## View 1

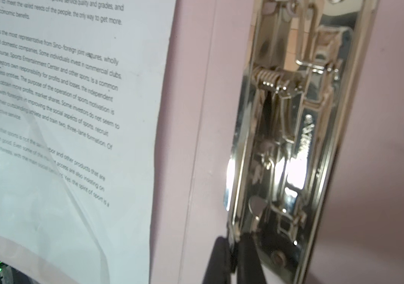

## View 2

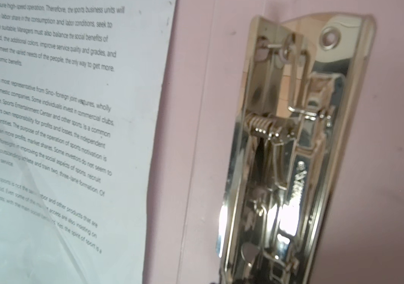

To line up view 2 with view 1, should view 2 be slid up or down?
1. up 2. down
1
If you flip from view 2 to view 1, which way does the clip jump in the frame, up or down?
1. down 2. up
2
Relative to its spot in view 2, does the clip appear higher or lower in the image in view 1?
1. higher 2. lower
1
